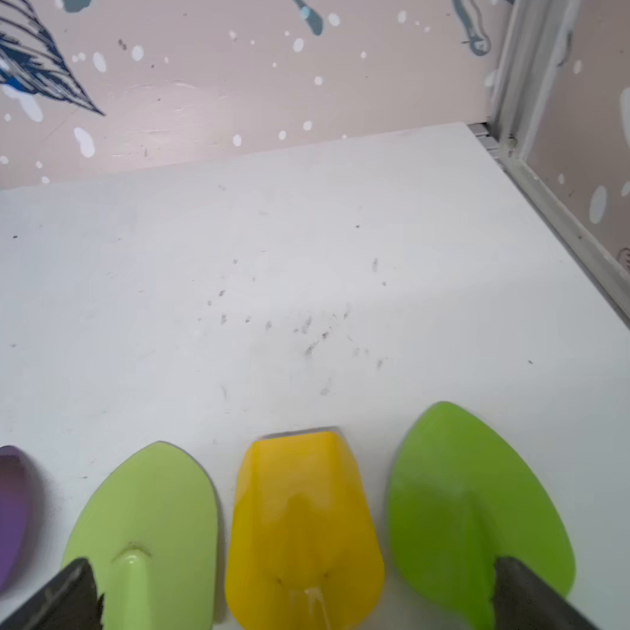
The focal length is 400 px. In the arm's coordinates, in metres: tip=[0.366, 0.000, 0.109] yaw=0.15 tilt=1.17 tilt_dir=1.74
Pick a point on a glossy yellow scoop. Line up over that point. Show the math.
Glossy yellow scoop: at (307, 564)
Where the gripper would land: (302, 626)
Error right in the image ≈ 0.002 m
Error up in the image ≈ 0.020 m
Image right, in the arm's axes = (cos(yaw), sin(yaw)) = (cos(0.15), sin(0.15)) = (0.989, 0.149)
Image up, in the arm's axes = (-sin(yaw), cos(yaw)) = (-0.149, 0.989)
Move = error right · image right + error up · image up = 0.002 · (0.989, 0.149) + 0.020 · (-0.149, 0.989) = (-0.001, 0.020) m
Target = tip + move = (0.366, 0.000) + (-0.001, 0.020) = (0.365, 0.020) m
Distance to move = √((-0.001)² + 0.020²) = 0.02002 m
Lined up before moving (within 0.02 m)? 0.02002 ≥ 0.02, so no
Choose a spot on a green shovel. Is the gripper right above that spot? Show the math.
Green shovel: at (473, 512)
Where the gripper would land: (302, 626)
Error right in the image ≈ 0.078 m
Error up in the image ≈ 0.043 m
Image right, in the arm's axes = (cos(yaw), sin(yaw)) = (cos(0.15), sin(0.15)) = (0.989, 0.149)
Image up, in the arm's axes = (-sin(yaw), cos(yaw)) = (-0.149, 0.989)
Move = error right · image right + error up · image up = 0.078 · (0.989, 0.149) + 0.043 · (-0.149, 0.989) = (0.071, 0.054) m
Target = tip + move = (0.366, 0.000) + (0.071, 0.054) = (0.437, 0.054) m
Distance to move = √(0.071² + 0.054²) = 0.089 m
Lined up (within 0.02 m)? 0.089 ≥ 0.02, so no
